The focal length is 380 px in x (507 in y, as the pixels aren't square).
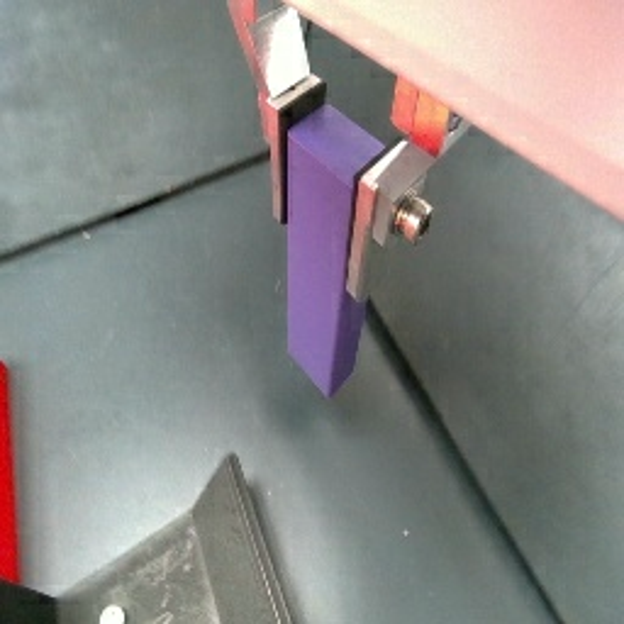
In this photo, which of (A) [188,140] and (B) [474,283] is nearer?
(B) [474,283]

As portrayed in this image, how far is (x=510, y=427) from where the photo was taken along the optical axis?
20.8 centimetres

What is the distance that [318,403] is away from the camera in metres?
0.248

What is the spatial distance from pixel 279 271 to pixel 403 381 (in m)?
0.113

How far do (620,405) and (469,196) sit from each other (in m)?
0.115

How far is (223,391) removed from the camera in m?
0.251

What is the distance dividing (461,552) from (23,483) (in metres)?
0.253

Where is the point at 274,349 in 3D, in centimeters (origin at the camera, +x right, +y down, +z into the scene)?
(-2.1, 1.8, 26.6)

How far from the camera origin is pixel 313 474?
22.6cm

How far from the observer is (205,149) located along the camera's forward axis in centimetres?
33.7

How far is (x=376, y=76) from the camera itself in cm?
27.7

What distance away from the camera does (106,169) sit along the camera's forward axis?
31.1 centimetres

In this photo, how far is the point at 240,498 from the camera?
183mm

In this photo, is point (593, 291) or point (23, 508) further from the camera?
point (23, 508)

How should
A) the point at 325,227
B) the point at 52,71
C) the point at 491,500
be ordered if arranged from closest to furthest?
the point at 325,227 → the point at 491,500 → the point at 52,71

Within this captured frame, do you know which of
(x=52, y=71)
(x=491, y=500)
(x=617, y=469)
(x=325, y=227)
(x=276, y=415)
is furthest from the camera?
(x=52, y=71)

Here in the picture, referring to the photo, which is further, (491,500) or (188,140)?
(188,140)

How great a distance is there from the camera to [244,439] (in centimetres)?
23.6

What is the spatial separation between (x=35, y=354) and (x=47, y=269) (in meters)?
0.062

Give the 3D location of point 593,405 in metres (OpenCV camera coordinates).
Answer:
(0.142, 0.034, 0.186)

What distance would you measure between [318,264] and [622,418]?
15.5 cm

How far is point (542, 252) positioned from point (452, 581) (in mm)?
142

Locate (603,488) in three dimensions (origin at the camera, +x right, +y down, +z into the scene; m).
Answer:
(0.143, 0.062, 0.181)
